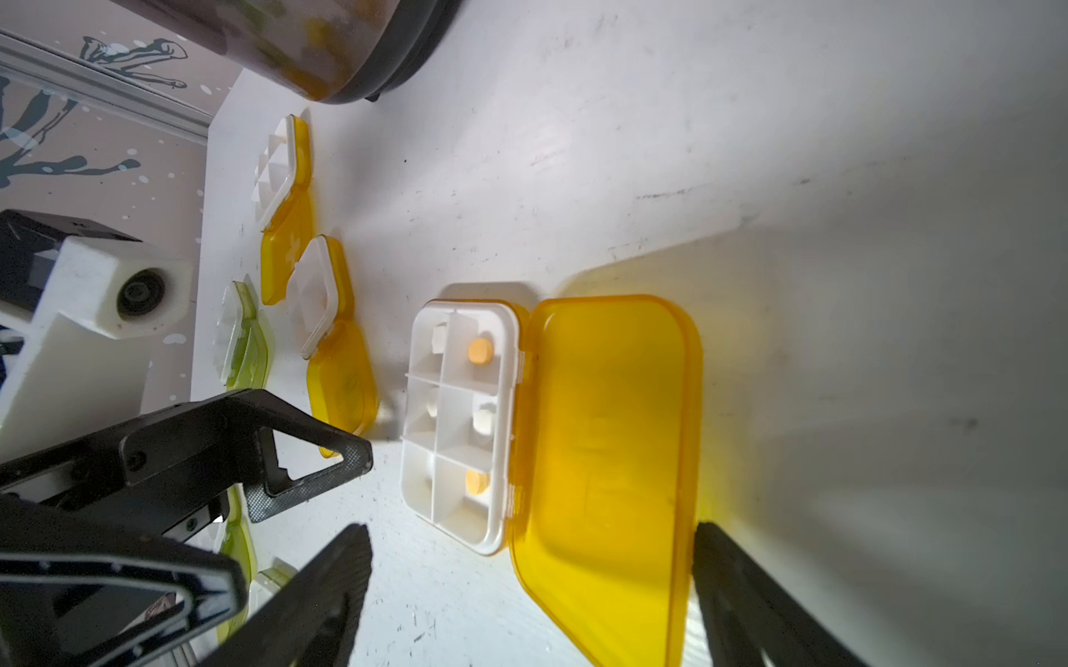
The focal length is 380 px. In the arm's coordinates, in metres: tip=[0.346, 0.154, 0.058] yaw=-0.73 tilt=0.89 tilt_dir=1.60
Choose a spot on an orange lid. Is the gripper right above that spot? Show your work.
Orange lid: at (607, 433)
Spot straight below the gripper: (607, 507)
Error right in the image: about 0.002 m
Error up in the image: about 0.022 m
Image right, in the arm's axes = (cos(yaw), sin(yaw)) = (cos(-0.73), sin(-0.73)) = (0.745, -0.667)
Image up, in the arm's axes = (-sin(yaw), cos(yaw)) = (0.667, 0.745)
Move = error right * image right + error up * image up = 0.002 * (0.745, -0.667) + 0.022 * (0.667, 0.745) = (0.016, 0.015) m
Target = tip + move = (0.346, 0.154) + (0.016, 0.015) = (0.362, 0.169) m
Distance to move = sqrt(0.016^2 + 0.015^2) = 0.022 m
Lined up (within 0.02 m)? 0.022 >= 0.02, so no
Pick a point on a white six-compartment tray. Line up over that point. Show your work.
White six-compartment tray: at (456, 415)
Spot straight below the gripper: (607, 507)
Error right in the image: about -0.067 m
Error up in the image: about 0.025 m
Image right, in the arm's axes = (cos(yaw), sin(yaw)) = (cos(-0.73), sin(-0.73)) = (0.745, -0.667)
Image up, in the arm's axes = (-sin(yaw), cos(yaw)) = (0.667, 0.745)
Move = error right * image right + error up * image up = -0.067 * (0.745, -0.667) + 0.025 * (0.667, 0.745) = (-0.033, 0.063) m
Target = tip + move = (0.346, 0.154) + (-0.033, 0.063) = (0.313, 0.217) m
Distance to move = sqrt((-0.033)^2 + 0.063^2) = 0.071 m
Already lined up (within 0.02 m)? 0.071 >= 0.02, so no
